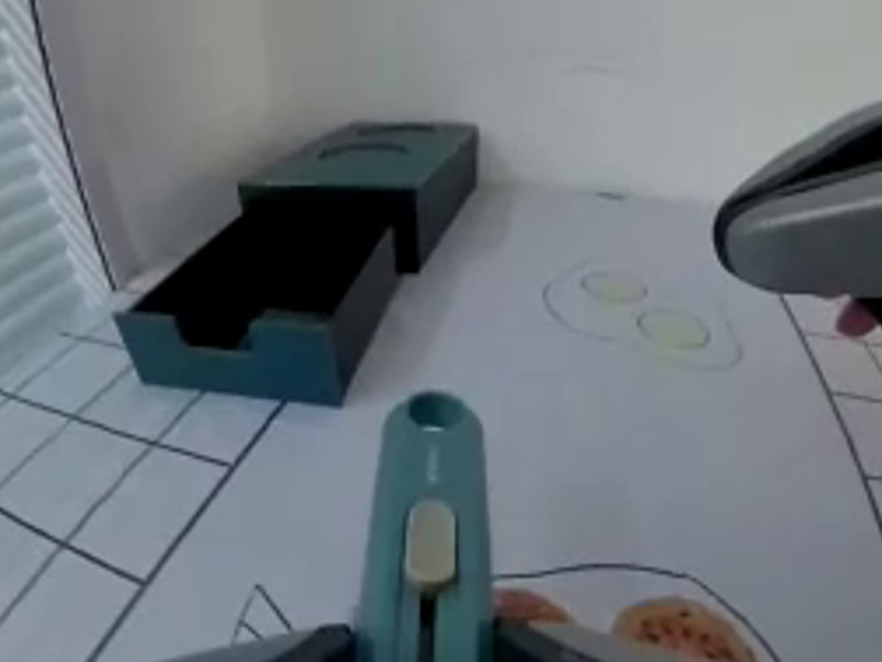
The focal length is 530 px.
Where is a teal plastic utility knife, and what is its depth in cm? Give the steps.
Location: (428, 576)
Edge pixels: (362, 593), (491, 593)
Apparent size = 491 - 362 = 129 px
True size ~ 2.7 cm
Depth = focal length * true size / apparent size = 530 * 2.7 / 129 = 11.1 cm
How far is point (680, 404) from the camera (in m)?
0.259
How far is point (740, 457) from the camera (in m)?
0.226
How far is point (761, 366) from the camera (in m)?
0.278
